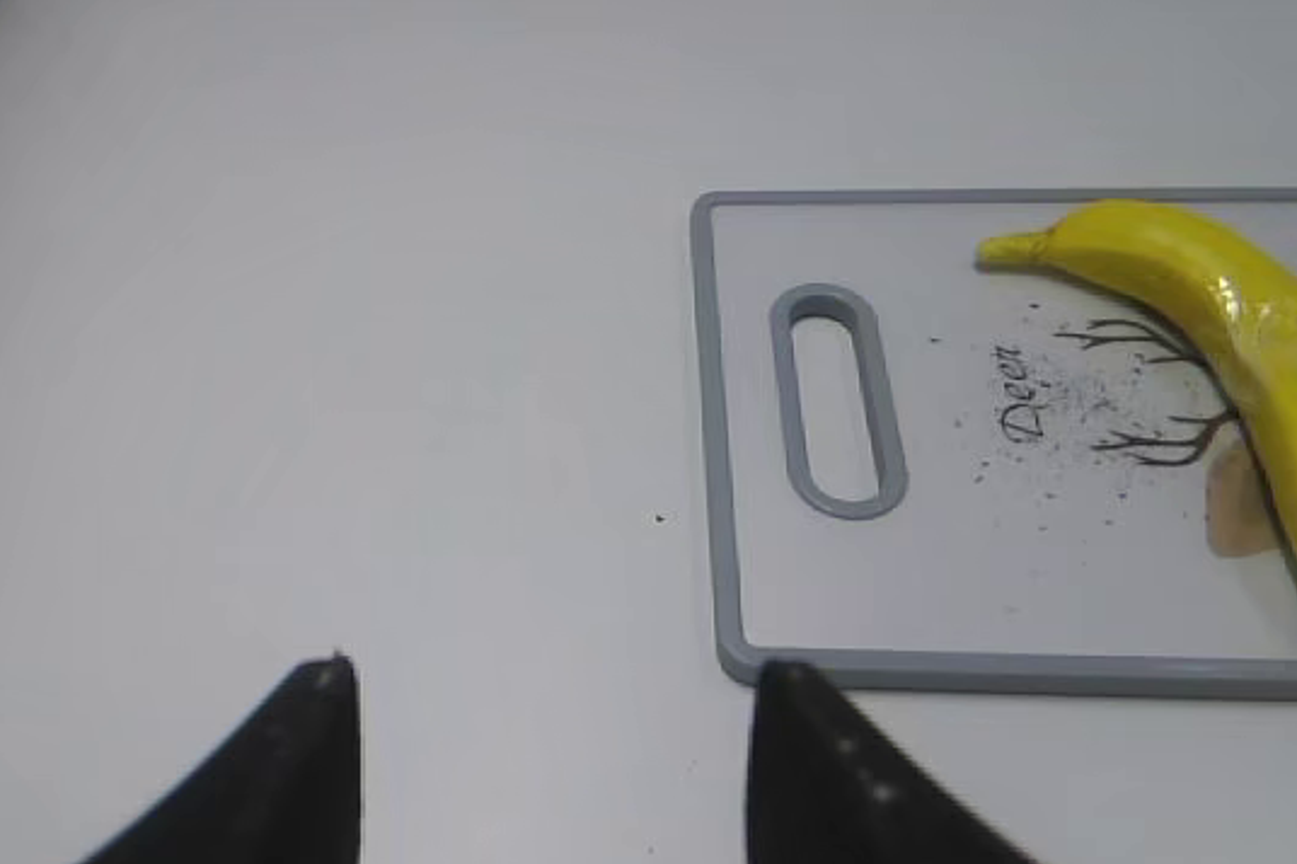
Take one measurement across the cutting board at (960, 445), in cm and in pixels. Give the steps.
Real size: about 17.8 cm
Edge pixels: (705, 445), (1230, 445)
Apparent size = 1230 - 705 = 525 px
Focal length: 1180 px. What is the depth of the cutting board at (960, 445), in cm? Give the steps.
Distance = focal length * real size / apparent size = 1180 * 17.8 / 525 = 40.0 cm
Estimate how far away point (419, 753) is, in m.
0.36
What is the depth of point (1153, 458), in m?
0.41
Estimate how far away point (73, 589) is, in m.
0.40
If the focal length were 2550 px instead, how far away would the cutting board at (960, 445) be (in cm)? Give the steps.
Distance = focal length * real size / apparent size = 2550 * 17.8 / 525 = 86.5 cm
